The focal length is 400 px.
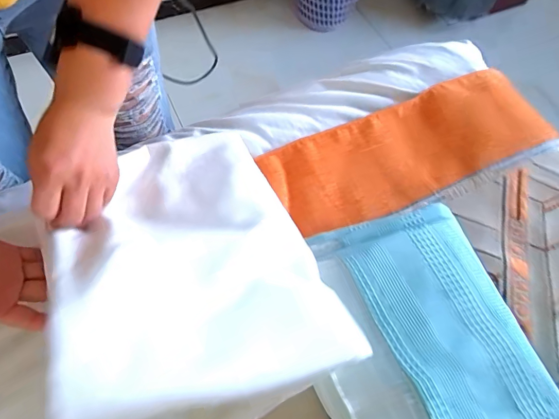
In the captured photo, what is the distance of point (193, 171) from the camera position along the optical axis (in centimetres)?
42.2

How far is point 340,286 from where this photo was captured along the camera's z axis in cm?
38.5

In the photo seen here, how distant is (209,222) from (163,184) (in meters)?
0.083

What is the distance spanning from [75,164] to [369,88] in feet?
1.344

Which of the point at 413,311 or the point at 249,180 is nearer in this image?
the point at 413,311

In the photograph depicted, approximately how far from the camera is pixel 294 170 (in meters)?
0.488

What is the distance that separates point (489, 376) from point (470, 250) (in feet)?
0.391

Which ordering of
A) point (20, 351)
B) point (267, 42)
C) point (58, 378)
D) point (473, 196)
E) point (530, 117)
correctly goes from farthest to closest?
point (267, 42)
point (530, 117)
point (473, 196)
point (20, 351)
point (58, 378)

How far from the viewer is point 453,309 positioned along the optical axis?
1.277 ft

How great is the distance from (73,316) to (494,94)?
22.54 inches

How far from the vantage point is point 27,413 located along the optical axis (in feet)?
1.093

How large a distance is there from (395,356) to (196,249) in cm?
19.6

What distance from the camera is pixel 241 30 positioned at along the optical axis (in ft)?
4.679

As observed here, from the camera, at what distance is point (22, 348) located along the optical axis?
350 mm

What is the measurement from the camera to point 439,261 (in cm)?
40.7

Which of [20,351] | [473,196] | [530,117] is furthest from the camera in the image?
[530,117]

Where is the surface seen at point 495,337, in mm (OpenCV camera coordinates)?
(193, 116, 383)

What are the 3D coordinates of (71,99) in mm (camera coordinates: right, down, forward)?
(-181, -96, 331)

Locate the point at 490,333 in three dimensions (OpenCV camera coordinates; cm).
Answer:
(18.9, 11.3, 38.3)

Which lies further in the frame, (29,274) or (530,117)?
(530,117)

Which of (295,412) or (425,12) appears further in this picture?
(425,12)

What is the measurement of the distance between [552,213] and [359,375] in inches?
12.41

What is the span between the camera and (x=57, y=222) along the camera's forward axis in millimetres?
331
